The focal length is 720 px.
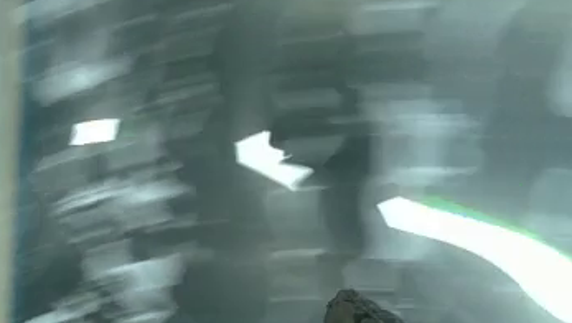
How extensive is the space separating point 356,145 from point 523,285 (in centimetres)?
7.6

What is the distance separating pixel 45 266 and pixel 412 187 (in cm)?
14.8

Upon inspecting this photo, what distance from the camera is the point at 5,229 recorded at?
282 millimetres

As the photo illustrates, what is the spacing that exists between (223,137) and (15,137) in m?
0.09

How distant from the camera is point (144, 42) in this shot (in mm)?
264

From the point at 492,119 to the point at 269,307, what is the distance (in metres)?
0.10

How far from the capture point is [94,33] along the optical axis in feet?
0.87

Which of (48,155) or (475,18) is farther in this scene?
(48,155)

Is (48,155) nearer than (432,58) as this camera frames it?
No

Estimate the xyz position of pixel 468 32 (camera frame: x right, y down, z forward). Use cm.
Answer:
(5.8, -4.2, 25.2)

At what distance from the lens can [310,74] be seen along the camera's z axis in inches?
10.22

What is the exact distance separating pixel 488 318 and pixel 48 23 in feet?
0.64

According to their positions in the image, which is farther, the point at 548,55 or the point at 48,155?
the point at 48,155

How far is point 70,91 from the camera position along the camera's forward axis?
27.0cm

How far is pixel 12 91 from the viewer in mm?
272

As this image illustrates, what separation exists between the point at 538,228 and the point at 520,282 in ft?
0.07

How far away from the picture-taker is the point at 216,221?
10.72 inches

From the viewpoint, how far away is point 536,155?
0.841 ft

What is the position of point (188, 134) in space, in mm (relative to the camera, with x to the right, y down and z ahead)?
(-37, -10, 268)

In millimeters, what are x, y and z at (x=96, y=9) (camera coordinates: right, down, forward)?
(-71, -57, 263)

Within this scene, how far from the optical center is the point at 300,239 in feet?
0.89
